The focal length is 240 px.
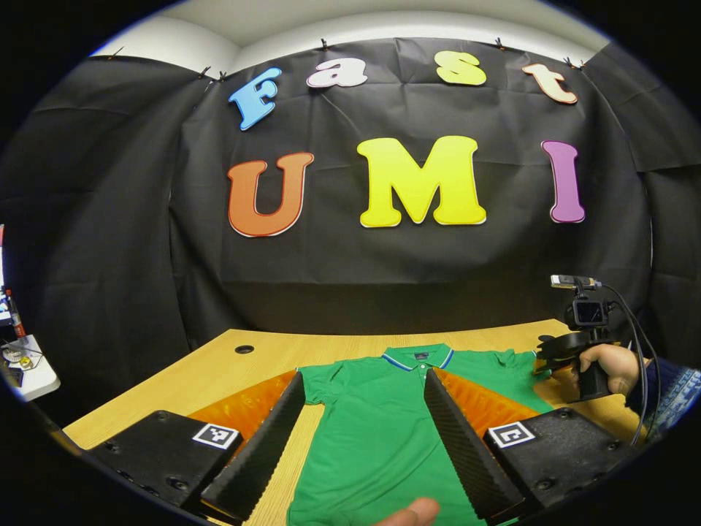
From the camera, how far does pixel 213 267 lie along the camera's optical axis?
67.0 cm

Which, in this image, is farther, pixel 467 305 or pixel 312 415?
pixel 467 305

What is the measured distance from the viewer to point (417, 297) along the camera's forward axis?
2.039 ft

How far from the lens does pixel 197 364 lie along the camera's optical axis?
44.2cm

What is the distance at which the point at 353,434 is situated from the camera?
0.260m

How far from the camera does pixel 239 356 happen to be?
0.507m

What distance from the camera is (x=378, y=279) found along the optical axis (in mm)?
621

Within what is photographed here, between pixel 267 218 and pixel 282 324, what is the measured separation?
36.4 cm

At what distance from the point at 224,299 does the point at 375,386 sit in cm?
57.6

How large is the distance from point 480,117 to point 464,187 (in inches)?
11.41

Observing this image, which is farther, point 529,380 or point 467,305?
point 467,305

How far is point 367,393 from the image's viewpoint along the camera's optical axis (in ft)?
1.194

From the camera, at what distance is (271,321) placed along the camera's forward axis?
0.677 metres

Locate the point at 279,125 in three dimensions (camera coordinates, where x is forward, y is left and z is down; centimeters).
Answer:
(61.6, 24.3, -50.7)

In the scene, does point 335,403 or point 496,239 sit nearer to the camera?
point 335,403

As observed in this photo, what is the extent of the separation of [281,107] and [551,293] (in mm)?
1127

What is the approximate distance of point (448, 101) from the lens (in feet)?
1.705

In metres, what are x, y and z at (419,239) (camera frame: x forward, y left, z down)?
(0.594, -0.181, -0.070)

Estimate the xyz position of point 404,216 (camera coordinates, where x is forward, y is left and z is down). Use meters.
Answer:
(0.596, -0.142, -0.140)

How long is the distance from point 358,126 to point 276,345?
2.429ft

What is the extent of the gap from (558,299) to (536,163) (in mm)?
491
